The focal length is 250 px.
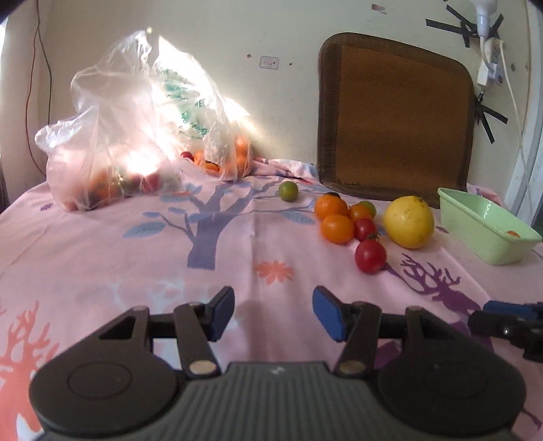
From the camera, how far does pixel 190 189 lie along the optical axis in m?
0.345

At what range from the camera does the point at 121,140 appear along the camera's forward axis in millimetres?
243

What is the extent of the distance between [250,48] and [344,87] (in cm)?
18.9

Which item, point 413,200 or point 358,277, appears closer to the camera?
point 358,277

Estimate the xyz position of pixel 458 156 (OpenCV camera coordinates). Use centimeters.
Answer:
(42.4, -17.8, 46.0)

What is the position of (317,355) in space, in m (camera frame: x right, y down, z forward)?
(0.025, 0.075, 0.141)

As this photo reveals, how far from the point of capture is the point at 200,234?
24.3 centimetres

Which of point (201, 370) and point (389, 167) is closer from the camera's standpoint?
point (201, 370)

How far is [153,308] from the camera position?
15.4cm

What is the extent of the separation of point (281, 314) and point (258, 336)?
0.025 metres

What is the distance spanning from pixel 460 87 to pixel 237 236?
1.862 ft

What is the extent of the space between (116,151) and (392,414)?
1.083 feet

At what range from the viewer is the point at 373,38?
0.352 metres

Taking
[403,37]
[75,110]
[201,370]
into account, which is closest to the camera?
[201,370]

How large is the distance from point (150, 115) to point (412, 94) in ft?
1.561

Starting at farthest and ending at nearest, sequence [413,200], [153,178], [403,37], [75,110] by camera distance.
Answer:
1. [403,37]
2. [153,178]
3. [413,200]
4. [75,110]

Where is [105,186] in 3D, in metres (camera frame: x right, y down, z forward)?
(-0.219, -0.059, 0.264)

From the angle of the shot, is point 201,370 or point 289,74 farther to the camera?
point 289,74

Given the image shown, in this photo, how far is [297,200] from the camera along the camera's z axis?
13.78 inches

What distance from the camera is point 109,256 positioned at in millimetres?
193

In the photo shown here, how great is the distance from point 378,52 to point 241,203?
1.273 feet

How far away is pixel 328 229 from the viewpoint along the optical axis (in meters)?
0.254

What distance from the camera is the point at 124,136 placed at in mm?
244
